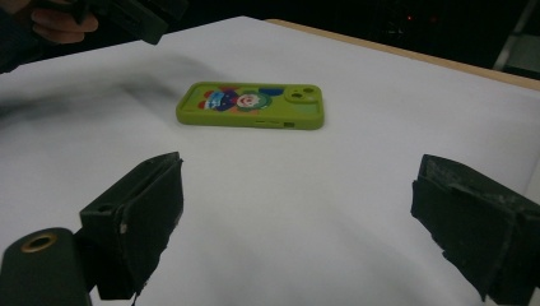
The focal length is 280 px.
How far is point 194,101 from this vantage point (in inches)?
11.72

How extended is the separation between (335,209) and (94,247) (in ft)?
0.52

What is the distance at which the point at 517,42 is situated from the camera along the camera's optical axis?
1310 mm

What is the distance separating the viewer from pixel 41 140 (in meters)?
0.27

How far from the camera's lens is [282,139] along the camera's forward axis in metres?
0.26

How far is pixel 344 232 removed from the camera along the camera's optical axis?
178mm

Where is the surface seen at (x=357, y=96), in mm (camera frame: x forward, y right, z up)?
(324, 103, 65)

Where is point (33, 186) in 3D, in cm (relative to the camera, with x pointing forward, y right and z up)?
(21.6, -18.6, -2.7)

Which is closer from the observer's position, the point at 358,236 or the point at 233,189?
the point at 358,236

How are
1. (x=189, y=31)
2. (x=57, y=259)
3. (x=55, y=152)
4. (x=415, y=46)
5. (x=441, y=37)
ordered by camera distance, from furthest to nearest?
(x=415, y=46)
(x=441, y=37)
(x=189, y=31)
(x=55, y=152)
(x=57, y=259)

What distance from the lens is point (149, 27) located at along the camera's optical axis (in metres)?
0.23

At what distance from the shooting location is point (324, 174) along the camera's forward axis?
0.727 ft

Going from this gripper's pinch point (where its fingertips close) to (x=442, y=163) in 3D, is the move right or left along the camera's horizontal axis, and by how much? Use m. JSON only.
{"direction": "right", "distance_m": 0.042}

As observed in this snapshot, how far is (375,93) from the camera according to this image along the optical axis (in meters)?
0.33

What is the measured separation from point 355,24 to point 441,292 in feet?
5.45

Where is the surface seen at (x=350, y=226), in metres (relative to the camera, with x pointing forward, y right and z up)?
(0.182, 0.054, -0.049)

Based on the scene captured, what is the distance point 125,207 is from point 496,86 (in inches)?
17.03

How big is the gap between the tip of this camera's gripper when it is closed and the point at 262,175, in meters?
0.11

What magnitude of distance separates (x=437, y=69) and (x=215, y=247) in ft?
1.26

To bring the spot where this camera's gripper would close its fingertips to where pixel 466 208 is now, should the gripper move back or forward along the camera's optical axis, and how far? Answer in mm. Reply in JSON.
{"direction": "back", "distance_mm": 43}

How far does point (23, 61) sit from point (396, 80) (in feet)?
1.40

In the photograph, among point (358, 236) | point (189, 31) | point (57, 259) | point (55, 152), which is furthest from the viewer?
point (189, 31)

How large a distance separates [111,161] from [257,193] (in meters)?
0.13

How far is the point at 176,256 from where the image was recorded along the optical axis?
16.7 centimetres

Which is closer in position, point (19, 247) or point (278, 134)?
point (19, 247)

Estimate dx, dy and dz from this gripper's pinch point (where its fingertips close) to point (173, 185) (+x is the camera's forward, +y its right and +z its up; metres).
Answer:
(-0.031, -0.037, -0.003)

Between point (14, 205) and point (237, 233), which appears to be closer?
point (237, 233)
